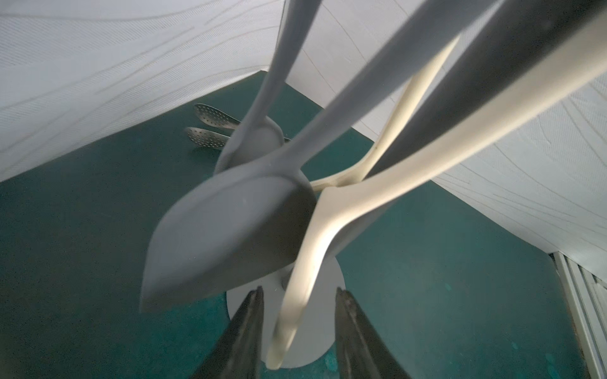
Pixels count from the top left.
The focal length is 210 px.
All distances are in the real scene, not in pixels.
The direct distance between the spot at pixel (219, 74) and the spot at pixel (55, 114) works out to 0.237 metres.
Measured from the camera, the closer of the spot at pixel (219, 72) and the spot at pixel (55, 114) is the spot at pixel (55, 114).
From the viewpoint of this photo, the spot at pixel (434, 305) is 0.285 metres away.
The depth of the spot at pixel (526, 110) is 0.048 metres.
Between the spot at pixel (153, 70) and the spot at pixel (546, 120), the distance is 0.602 metres.
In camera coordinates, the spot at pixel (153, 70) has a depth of 0.295 metres.
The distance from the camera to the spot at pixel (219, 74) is 0.397 metres.
